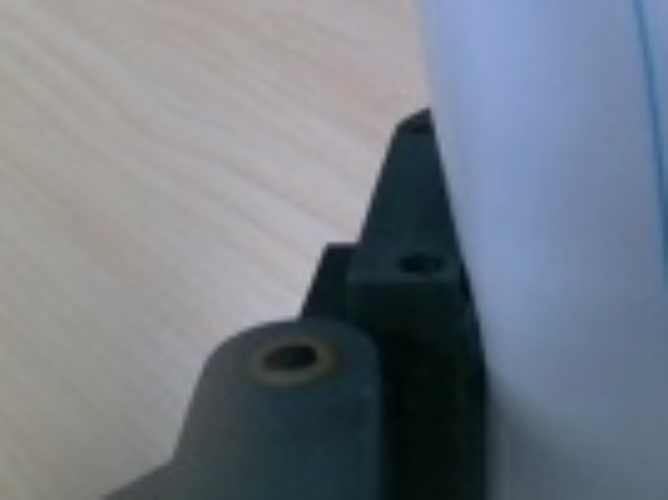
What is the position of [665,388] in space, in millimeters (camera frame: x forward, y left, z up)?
(78, -24, -10)

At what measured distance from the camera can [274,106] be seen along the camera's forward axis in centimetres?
36.2

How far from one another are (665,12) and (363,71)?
29.3 cm

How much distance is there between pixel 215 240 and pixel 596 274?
0.850 feet

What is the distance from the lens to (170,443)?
0.29 meters

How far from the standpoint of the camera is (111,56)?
39.9cm

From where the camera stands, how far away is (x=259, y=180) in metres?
0.34

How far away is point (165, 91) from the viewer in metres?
0.38

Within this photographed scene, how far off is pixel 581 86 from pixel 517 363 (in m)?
0.02

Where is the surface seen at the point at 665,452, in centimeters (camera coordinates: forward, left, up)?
(7.9, -2.5, -1.5)

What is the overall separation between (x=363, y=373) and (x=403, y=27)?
0.31 metres

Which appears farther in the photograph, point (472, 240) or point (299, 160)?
point (299, 160)

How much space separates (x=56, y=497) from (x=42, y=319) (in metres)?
0.06

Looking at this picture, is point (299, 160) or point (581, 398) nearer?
point (581, 398)

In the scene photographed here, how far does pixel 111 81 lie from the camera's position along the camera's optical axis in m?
0.39

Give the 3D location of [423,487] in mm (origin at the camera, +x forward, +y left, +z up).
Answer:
(85, -7, -18)

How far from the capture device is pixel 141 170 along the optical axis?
358 mm

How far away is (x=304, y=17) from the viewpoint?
0.39 m

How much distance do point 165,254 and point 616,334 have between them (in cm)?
26.3

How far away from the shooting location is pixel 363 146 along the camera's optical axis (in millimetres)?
340
